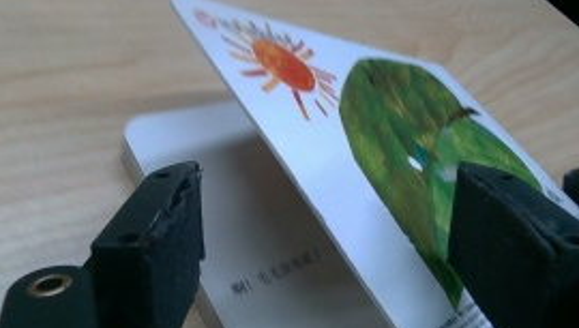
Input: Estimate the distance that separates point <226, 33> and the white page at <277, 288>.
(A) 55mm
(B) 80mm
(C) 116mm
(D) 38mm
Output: B
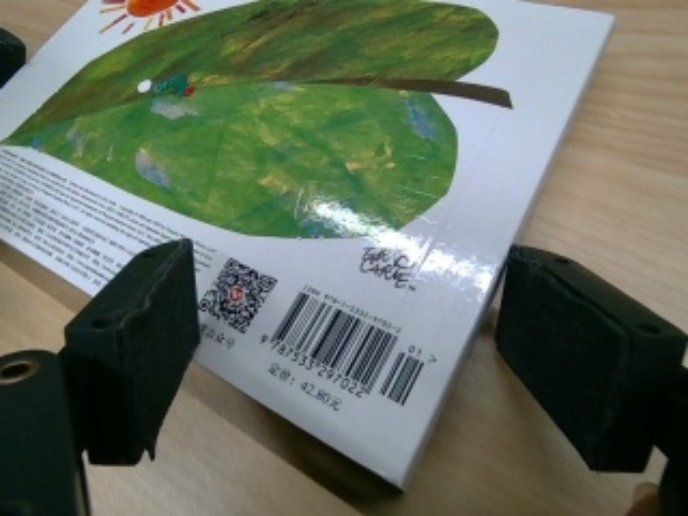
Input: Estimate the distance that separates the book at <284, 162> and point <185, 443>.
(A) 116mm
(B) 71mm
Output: B
